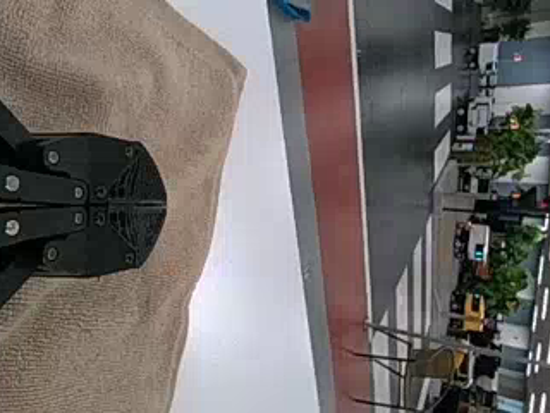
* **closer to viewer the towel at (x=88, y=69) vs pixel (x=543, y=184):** the towel at (x=88, y=69)
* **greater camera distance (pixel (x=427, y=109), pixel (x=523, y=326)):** pixel (x=523, y=326)
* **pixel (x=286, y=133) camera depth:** 2.06 m
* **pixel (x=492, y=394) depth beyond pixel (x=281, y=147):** 7.22 m
